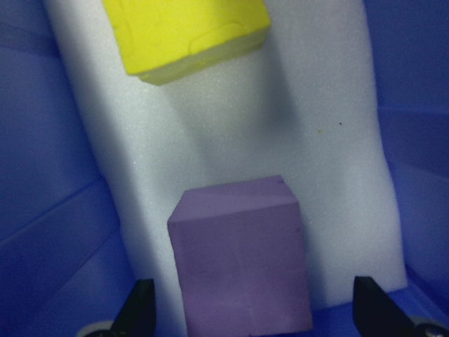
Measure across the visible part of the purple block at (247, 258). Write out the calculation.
Real span ~ 5.9 cm
Edges: (177, 269), (304, 251)
Apparent span = sqrt((304 - 177)**2 + (269 - 251)**2) = 128 px
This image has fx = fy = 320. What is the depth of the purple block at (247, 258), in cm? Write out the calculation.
Depth = focal length * real span / apparent span = 320 * 5.9 / 128 = 14.8 cm
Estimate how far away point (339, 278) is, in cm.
21.2
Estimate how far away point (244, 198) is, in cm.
16.3
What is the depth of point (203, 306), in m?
0.152
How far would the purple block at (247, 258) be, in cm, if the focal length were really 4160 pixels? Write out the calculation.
Depth = focal length * real span / apparent span = 4160 * 5.9 / 128 = 191.8 cm
